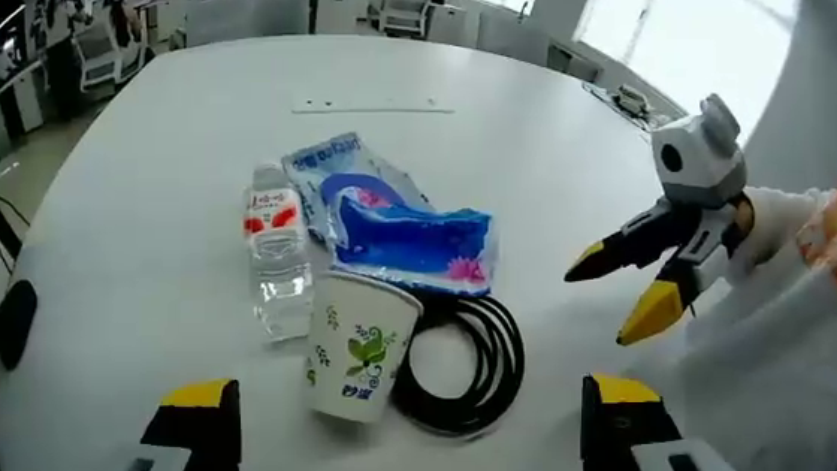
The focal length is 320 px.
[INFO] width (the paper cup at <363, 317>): 5.5 centimetres.
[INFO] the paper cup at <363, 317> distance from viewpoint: 17.2 centimetres.
